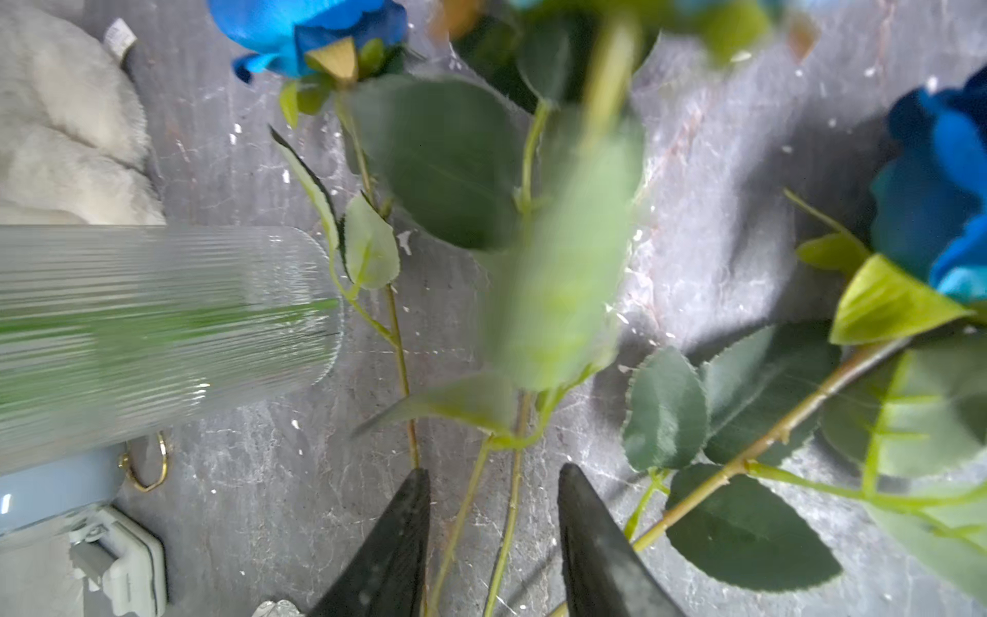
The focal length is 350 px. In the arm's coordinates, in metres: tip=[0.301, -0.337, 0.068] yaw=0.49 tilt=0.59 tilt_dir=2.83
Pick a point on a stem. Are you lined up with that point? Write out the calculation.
Stem: at (485, 448)
Spot straight below the gripper: (546, 419)
Error right in the image ≈ -0.027 m
Error up in the image ≈ -0.017 m
Image right, in the arm's axes = (cos(yaw), sin(yaw)) = (cos(0.49), sin(0.49)) = (0.882, 0.471)
Image up, in the arm's axes = (-sin(yaw), cos(yaw)) = (-0.471, 0.882)
Move = error right × image right + error up × image up = -0.027 × (0.882, 0.471) + (-0.017) × (-0.471, 0.882) = (-0.016, -0.028) m
New position = tip + move = (0.301, -0.337) + (-0.016, -0.028) = (0.285, -0.365) m
Length of the move = √((-0.016)² + (-0.028)²) = 0.032 m
Lined up (within 0.02 m)? 0.032 ≥ 0.02, so no
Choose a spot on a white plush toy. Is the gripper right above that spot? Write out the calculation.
White plush toy: at (84, 159)
Spot straight below the gripper: (546, 419)
Error right in the image ≈ -0.296 m
Error up in the image ≈ 0.126 m
Image right, in the arm's axes = (cos(yaw), sin(yaw)) = (cos(0.49), sin(0.49)) = (0.882, 0.471)
Image up, in the arm's axes = (-sin(yaw), cos(yaw)) = (-0.471, 0.882)
Move = error right × image right + error up × image up = -0.296 × (0.882, 0.471) + 0.126 × (-0.471, 0.882) = (-0.320, -0.028) m
New position = tip + move = (0.301, -0.337) + (-0.320, -0.028) = (-0.019, -0.365) m
Length of the move = √((-0.320)² + (-0.028)²) = 0.321 m
Lined up (within 0.02 m)? 0.321 ≥ 0.02, so no
